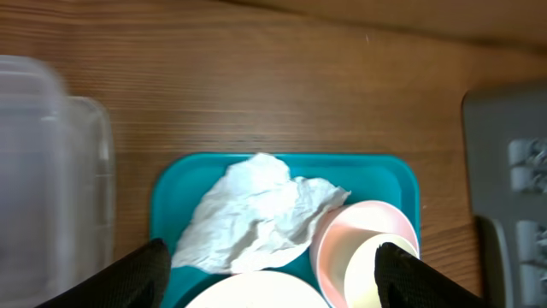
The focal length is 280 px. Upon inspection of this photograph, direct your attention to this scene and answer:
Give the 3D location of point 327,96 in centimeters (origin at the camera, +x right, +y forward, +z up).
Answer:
(6.3, 33.0, 7.0)

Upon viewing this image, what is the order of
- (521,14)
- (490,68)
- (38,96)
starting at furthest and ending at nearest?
(490,68) → (521,14) → (38,96)

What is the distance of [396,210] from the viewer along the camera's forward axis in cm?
28.8

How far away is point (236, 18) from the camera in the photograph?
0.30 meters

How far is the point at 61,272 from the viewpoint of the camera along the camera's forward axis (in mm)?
244

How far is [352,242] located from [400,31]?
0.934 feet

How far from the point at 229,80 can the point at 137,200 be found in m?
0.15

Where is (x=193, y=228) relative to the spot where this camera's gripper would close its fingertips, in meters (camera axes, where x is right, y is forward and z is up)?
(-0.078, 0.175, -0.037)

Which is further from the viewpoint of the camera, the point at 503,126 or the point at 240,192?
the point at 503,126

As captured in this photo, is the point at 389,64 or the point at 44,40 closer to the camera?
the point at 44,40

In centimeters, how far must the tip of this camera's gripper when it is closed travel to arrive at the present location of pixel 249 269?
19.3

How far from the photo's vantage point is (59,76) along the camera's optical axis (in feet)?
0.83

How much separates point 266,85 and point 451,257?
0.34 metres

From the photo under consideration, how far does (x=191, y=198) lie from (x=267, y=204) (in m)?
0.08

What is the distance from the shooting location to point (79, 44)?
259 millimetres

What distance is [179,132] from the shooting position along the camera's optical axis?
28.2 centimetres

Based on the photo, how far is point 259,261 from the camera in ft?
0.89

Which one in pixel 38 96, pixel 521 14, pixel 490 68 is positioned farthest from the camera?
pixel 490 68

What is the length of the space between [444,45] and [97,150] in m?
0.44

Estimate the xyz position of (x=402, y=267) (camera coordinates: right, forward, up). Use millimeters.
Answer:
(36, 77, -31)

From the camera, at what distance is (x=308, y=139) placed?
32.1cm

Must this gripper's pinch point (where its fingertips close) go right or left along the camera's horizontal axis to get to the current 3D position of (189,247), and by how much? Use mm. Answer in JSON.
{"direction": "left", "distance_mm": 80}

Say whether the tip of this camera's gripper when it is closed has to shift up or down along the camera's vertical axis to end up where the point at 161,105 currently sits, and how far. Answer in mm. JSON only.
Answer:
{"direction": "up", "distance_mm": 83}

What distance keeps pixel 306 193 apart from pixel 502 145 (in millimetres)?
257

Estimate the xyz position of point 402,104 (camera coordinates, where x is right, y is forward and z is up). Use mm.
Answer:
(165, 359, 65)

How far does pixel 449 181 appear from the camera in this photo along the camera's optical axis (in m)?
0.38

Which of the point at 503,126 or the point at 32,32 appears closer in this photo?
the point at 32,32
